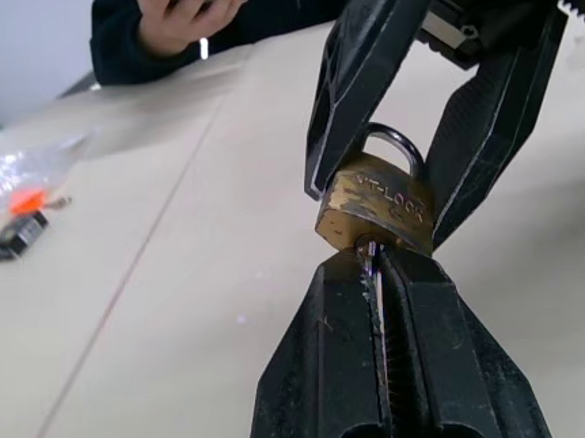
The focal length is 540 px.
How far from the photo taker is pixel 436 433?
58 millimetres

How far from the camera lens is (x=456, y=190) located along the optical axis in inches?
4.64

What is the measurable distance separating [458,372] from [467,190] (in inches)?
2.54

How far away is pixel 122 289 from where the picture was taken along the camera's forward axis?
0.362m

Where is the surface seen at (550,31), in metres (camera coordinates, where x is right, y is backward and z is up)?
(0.066, -0.134, 0.048)

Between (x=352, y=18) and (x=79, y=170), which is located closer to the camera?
(x=352, y=18)

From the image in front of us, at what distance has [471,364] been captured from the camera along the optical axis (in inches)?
2.50

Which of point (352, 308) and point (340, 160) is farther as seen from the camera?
point (340, 160)

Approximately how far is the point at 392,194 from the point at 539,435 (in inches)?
2.20

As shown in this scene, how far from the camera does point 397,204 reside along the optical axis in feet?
0.343

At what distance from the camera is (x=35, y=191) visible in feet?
1.763

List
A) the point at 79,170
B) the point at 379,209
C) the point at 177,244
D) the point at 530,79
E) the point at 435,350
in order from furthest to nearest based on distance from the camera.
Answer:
1. the point at 79,170
2. the point at 177,244
3. the point at 530,79
4. the point at 379,209
5. the point at 435,350

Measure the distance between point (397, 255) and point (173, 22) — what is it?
566 millimetres

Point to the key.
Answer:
[372, 256]

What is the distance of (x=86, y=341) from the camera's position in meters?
0.332

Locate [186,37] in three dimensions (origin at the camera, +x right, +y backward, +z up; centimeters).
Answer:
(-12.0, -61.7, 20.8)

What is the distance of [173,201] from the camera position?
438mm
